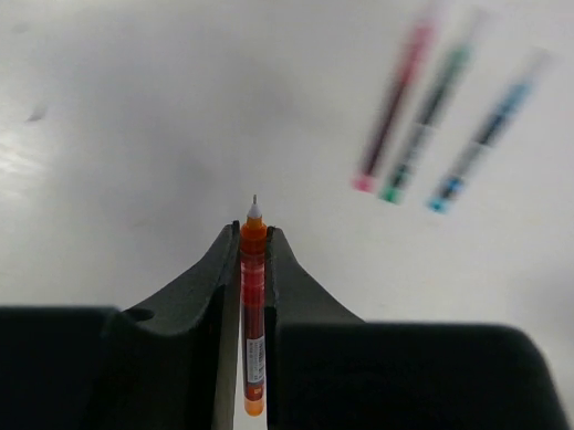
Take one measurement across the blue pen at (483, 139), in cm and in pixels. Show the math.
True size ≈ 14.5 cm
Edge pixels: (434, 210), (546, 51)
Size in pixels = √((546 − 434)² + (210 − 51)²) = 194 px
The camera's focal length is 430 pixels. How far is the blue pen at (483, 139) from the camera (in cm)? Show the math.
Depth = focal length × true size ÷ size in pixels = 430 × 14.5 ÷ 194 = 32.1 cm
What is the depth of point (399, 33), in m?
0.272
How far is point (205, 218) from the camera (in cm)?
26.6
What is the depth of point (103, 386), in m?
0.031
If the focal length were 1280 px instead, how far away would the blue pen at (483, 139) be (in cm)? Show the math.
Depth = focal length × true size ÷ size in pixels = 1280 × 14.5 ÷ 194 = 95.7 cm
